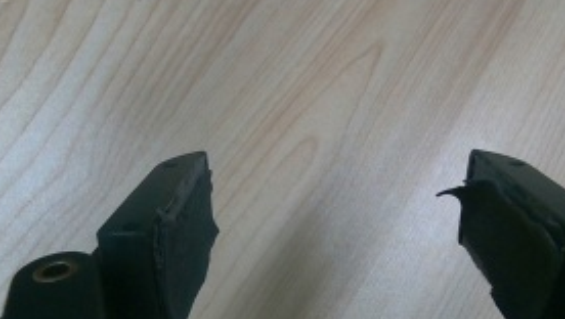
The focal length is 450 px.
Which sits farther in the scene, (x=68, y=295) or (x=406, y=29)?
(x=406, y=29)

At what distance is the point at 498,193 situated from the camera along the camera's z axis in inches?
3.37

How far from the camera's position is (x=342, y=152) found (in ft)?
0.552

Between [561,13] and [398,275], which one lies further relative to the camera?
[561,13]

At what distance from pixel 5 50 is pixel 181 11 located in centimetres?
6.4

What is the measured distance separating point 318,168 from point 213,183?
0.127ft

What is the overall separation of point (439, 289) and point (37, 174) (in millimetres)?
148

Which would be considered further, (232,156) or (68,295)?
(232,156)

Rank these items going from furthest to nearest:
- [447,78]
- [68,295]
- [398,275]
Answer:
1. [447,78]
2. [398,275]
3. [68,295]

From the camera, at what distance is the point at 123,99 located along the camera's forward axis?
0.166 m

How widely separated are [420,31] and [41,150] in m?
0.151

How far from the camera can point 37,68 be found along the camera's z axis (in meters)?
0.167

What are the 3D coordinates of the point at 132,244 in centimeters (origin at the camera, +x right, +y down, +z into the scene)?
(-2.4, 1.3, 7.0)

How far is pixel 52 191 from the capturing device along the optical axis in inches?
6.15

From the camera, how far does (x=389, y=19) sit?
18.4cm

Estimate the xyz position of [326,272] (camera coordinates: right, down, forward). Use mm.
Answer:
(16, 41, 157)

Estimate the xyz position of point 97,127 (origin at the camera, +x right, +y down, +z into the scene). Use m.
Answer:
(-0.066, -0.011, 0.163)

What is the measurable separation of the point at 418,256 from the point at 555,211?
9.5cm

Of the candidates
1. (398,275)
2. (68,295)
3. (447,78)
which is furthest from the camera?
(447,78)

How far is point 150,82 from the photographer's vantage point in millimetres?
169

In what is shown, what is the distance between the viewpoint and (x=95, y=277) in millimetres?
67

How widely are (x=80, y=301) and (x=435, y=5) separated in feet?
0.582

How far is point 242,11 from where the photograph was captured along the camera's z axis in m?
0.179
